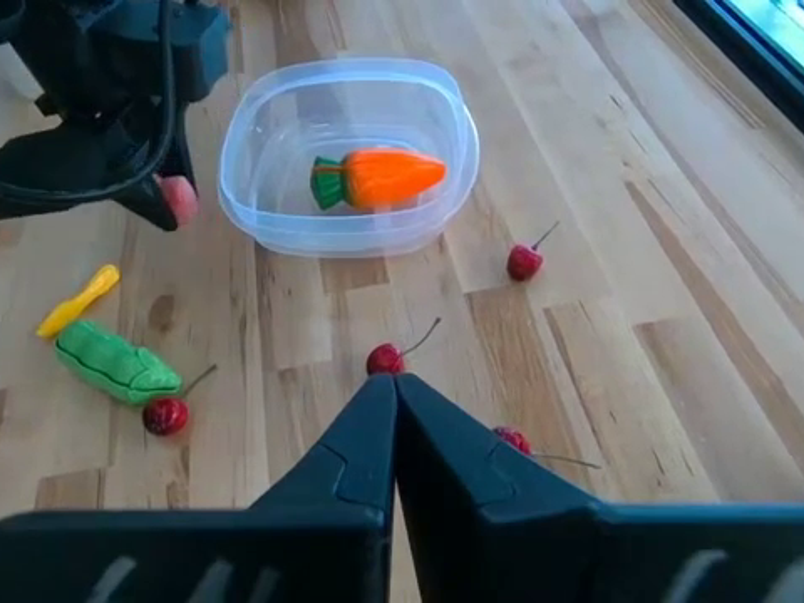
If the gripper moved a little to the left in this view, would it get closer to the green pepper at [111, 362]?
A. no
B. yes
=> B. yes
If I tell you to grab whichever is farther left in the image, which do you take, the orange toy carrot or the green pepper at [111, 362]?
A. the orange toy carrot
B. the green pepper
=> B. the green pepper
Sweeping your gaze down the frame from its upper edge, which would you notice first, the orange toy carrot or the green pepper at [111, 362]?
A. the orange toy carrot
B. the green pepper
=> A. the orange toy carrot
